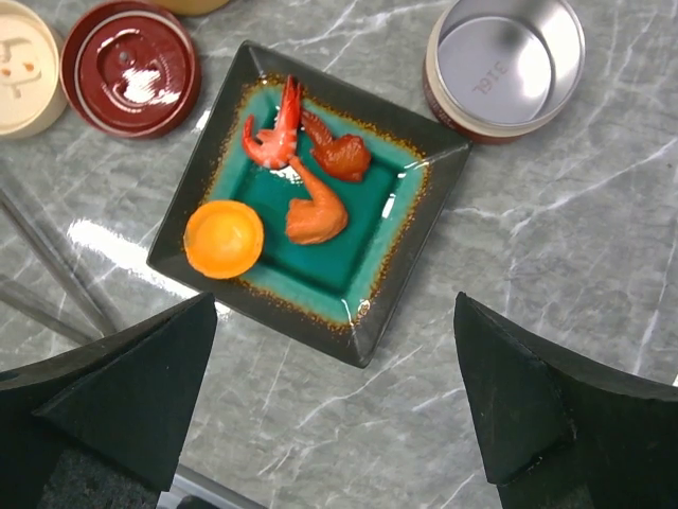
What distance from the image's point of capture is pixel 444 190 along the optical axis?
1.098ft

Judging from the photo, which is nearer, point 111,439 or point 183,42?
point 111,439

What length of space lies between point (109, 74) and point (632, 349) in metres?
0.518

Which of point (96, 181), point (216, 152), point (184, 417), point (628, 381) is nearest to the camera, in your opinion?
point (628, 381)

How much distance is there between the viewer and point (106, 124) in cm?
36.1

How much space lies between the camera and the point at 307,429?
368 millimetres

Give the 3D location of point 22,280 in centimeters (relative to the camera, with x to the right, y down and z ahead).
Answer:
(-29.5, 2.6, 37.5)

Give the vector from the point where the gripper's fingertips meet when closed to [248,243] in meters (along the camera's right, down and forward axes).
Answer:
(-0.073, -0.026, 0.181)

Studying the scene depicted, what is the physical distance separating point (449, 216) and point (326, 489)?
26.4cm

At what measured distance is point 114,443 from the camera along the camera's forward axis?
0.287ft

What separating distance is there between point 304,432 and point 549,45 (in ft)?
1.253

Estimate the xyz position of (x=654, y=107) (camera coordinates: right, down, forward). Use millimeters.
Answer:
(265, -125, 355)

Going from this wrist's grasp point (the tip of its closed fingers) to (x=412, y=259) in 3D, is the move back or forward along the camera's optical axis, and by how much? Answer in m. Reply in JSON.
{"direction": "forward", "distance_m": 0.186}

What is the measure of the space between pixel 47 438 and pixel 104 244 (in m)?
0.350

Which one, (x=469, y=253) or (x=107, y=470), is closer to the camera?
(x=107, y=470)

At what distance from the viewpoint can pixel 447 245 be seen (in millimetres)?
362

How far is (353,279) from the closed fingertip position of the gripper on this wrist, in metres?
0.204

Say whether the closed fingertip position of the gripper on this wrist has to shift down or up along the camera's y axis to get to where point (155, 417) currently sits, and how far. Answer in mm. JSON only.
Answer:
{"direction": "down", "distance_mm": 24}

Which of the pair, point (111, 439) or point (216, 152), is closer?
point (111, 439)

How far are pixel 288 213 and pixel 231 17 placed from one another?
18.6 cm

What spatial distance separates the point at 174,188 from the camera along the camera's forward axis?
369 mm

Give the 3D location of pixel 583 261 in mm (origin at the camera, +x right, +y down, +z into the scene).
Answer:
(205, 8, 359)

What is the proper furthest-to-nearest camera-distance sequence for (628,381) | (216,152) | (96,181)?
1. (96,181)
2. (216,152)
3. (628,381)

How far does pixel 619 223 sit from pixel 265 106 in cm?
32.0

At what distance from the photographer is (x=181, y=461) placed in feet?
1.222

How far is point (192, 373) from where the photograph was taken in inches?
5.08

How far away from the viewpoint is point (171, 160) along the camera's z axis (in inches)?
14.53
